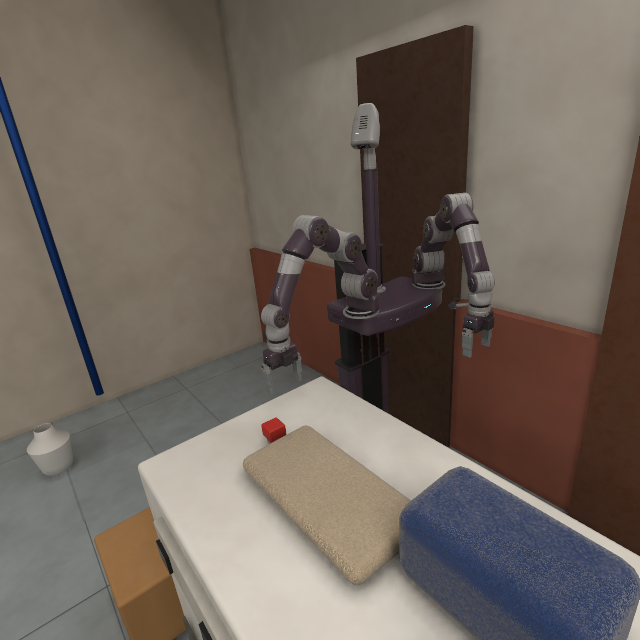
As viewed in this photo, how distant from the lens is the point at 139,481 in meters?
2.563

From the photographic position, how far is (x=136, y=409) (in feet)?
10.843

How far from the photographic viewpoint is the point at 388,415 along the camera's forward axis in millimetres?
1379

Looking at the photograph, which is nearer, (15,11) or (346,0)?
(346,0)

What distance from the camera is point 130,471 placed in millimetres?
2652

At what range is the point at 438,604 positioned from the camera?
0.794 metres

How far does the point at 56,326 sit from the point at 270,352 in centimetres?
257.7

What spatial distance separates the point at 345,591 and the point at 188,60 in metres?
3.580

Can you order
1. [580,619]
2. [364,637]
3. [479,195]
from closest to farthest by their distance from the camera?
1. [580,619]
2. [364,637]
3. [479,195]

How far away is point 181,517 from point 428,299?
1.090m

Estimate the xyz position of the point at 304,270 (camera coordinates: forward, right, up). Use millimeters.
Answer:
(3305, -121, 387)

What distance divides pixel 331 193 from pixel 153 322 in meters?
1.837

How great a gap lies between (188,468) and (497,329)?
5.222ft

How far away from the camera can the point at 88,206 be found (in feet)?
9.924

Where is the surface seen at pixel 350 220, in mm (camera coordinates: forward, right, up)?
(2804, 202, 660)

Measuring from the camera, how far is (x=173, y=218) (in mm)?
3417

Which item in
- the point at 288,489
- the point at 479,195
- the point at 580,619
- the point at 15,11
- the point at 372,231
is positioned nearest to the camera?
the point at 580,619

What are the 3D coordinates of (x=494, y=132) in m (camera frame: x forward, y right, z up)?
(1.886, 0.779, 0.837)

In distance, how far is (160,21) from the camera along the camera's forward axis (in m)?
3.009

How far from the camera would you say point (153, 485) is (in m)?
1.175

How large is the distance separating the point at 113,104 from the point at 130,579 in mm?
2933

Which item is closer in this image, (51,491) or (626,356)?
(626,356)

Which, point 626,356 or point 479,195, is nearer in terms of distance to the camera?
point 626,356
